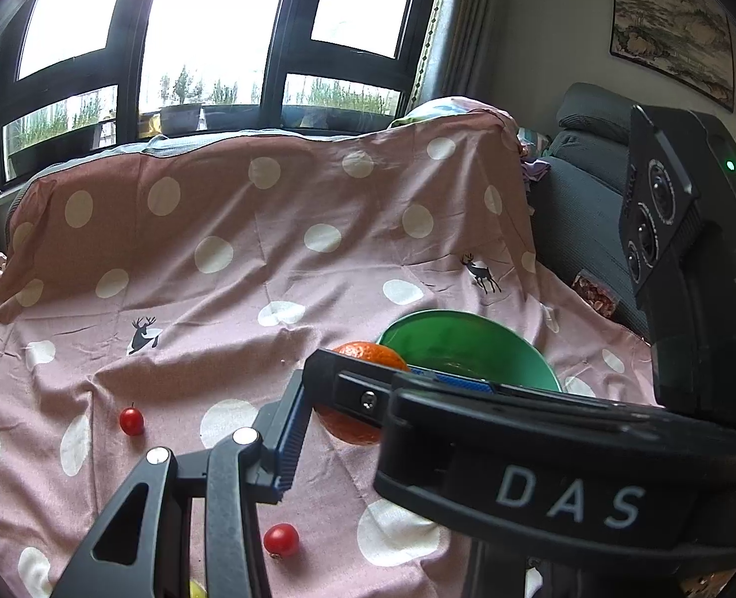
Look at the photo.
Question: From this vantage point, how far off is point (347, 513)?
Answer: 20.8 centimetres

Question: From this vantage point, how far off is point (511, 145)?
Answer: 60.2 centimetres

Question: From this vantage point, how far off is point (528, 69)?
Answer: 87.7 centimetres

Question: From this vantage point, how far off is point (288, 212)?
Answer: 52.8 centimetres

